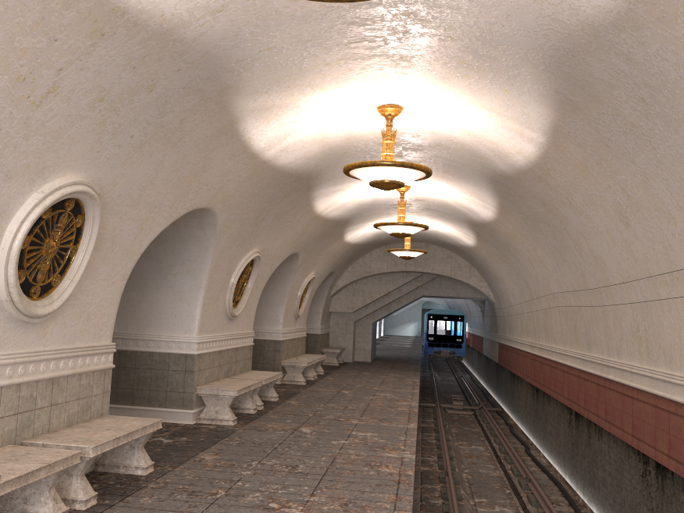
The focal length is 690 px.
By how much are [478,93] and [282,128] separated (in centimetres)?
225

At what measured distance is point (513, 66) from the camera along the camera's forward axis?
19.3 ft

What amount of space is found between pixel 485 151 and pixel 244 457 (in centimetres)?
476

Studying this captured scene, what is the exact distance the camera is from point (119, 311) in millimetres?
9969

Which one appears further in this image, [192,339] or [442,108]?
[192,339]

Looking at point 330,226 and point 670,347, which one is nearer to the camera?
point 670,347

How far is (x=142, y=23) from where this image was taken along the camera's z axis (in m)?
4.63

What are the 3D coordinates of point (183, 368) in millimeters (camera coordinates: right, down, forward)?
(-2244, 1584, 9786)

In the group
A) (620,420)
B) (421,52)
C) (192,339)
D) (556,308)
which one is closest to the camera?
(421,52)

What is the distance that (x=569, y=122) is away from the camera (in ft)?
20.8

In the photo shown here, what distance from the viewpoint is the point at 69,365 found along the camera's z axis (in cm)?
625

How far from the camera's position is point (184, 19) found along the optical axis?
4843 millimetres

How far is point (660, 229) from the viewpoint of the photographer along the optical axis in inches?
246

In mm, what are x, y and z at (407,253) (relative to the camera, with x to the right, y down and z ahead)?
(1618, -78, 17064)

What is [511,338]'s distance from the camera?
18.9 meters

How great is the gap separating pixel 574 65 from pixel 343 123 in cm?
355

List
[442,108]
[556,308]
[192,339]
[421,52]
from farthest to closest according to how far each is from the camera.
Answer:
1. [556,308]
2. [192,339]
3. [442,108]
4. [421,52]

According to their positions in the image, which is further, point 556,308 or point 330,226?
point 330,226

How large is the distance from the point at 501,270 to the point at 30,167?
538 inches

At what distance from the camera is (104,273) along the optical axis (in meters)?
6.67

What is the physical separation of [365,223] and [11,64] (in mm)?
12676

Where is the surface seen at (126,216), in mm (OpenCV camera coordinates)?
(-2086, -385, 6630)

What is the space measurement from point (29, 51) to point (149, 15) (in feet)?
2.79
